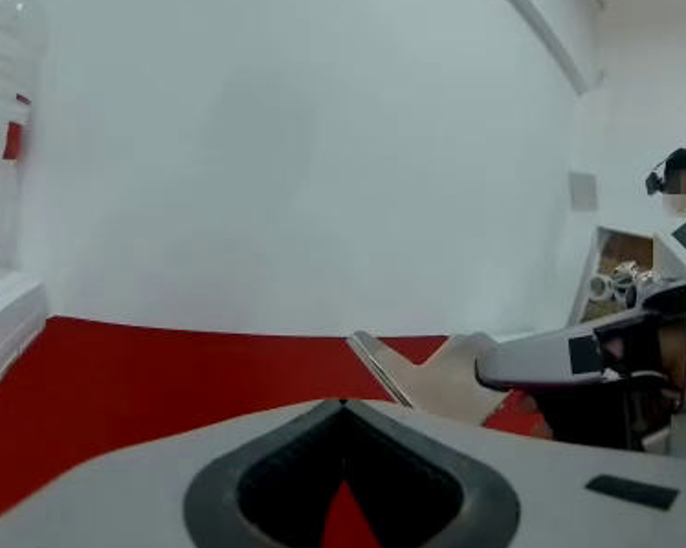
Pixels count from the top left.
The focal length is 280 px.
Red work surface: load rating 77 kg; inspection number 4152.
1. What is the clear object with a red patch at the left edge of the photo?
A transparent plastic bottle
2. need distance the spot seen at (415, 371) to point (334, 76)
0.67 meters
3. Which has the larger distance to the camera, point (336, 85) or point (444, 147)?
Point (444, 147)
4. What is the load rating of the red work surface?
77 kg
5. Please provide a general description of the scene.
The photo shows a red surface in front of a plain white wall, with a pale gripper in the foreground. A hand-held device with a flat, forked metallic end extends in from the right. A clear bottle stands at the left edge, and assorted items are visible in the background on the right.
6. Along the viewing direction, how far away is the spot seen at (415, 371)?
0.19 meters
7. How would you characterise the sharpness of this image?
The image is rather soft, with little fine detail visible.
